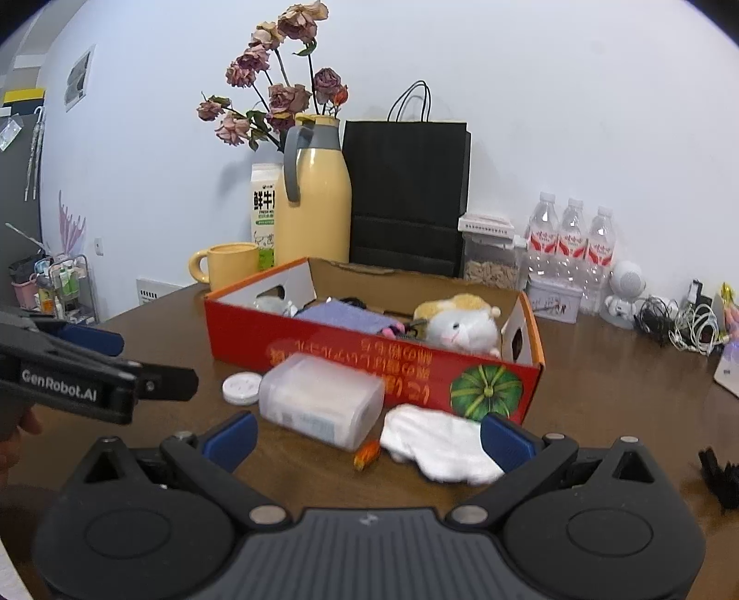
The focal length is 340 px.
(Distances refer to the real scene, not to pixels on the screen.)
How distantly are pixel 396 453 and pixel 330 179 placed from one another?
455 mm

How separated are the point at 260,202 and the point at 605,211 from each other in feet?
2.298

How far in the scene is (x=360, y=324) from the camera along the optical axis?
0.403 m

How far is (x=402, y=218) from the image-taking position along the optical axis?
623 millimetres

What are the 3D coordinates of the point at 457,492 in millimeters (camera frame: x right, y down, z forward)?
(60, 109, 213)

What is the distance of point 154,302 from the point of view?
511 millimetres

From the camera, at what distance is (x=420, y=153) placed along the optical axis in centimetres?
56.5

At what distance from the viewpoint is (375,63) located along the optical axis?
60.6 cm

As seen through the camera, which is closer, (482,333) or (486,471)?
(486,471)

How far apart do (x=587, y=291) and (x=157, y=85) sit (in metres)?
1.469

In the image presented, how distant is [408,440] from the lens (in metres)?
0.233

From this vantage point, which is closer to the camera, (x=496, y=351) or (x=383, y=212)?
(x=496, y=351)

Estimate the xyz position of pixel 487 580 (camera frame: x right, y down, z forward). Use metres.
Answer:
(0.017, 0.037, 0.039)

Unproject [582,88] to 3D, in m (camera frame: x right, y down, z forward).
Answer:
(0.439, -0.510, 0.472)

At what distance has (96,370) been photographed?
0.110 metres

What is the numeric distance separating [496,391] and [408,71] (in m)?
0.708

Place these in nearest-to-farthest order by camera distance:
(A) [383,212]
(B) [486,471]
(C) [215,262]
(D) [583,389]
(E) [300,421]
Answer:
(B) [486,471] → (E) [300,421] → (D) [583,389] → (C) [215,262] → (A) [383,212]

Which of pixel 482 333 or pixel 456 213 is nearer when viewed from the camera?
pixel 482 333

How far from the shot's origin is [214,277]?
0.546 meters

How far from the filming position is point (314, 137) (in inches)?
19.79

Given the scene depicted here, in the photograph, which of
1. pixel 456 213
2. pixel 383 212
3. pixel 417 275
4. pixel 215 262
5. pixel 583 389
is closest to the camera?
pixel 583 389

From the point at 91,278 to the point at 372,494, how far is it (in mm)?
1901

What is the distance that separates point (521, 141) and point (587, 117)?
0.545 ft
